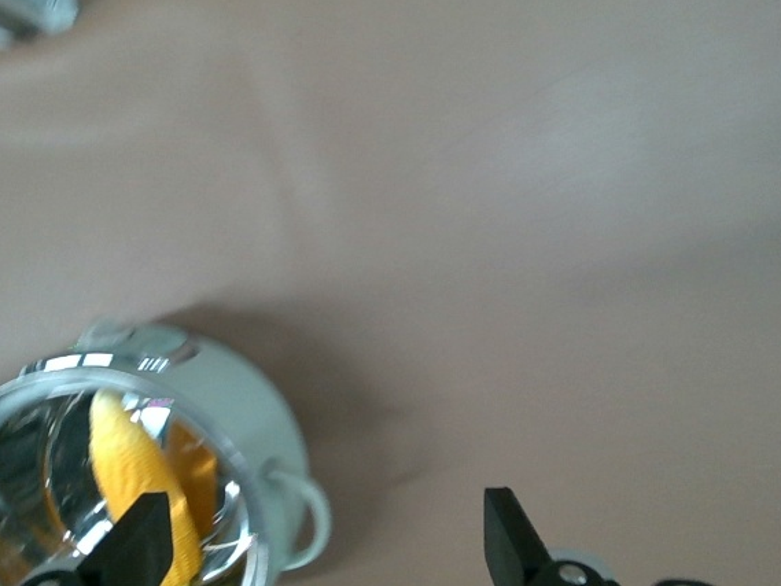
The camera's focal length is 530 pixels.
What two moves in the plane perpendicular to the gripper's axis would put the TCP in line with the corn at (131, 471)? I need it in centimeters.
left by 15 cm, then down by 8 cm

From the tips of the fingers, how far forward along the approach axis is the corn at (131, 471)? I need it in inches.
around 8 in

